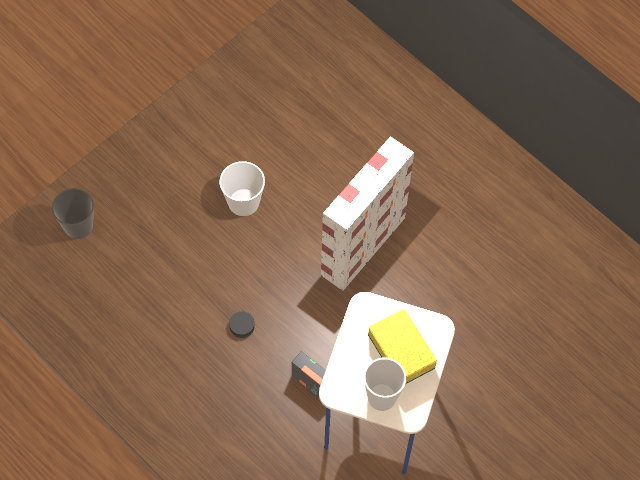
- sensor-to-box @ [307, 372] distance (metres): 2.7
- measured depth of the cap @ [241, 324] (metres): 2.8
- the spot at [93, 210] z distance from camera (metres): 2.8
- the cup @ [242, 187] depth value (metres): 2.9
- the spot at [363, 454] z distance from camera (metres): 2.7
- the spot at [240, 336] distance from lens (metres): 2.8
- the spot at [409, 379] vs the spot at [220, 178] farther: spot at [220, 178]
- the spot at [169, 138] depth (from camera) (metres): 3.0
